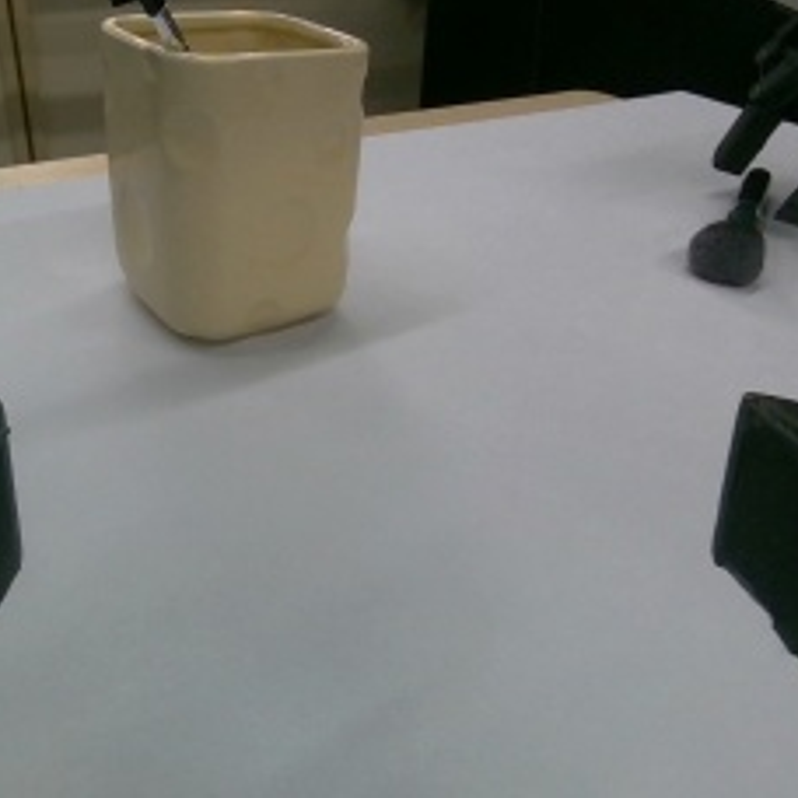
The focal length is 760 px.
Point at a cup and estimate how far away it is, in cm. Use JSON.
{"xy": [236, 169], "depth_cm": 25.9}
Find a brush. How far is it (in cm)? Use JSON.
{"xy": [729, 246], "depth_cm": 36.3}
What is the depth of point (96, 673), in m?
0.181
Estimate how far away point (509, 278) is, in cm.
36.5
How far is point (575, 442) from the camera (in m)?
0.263
